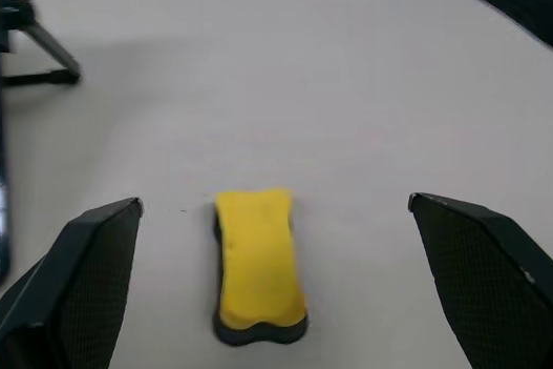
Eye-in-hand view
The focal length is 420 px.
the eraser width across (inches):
1.3
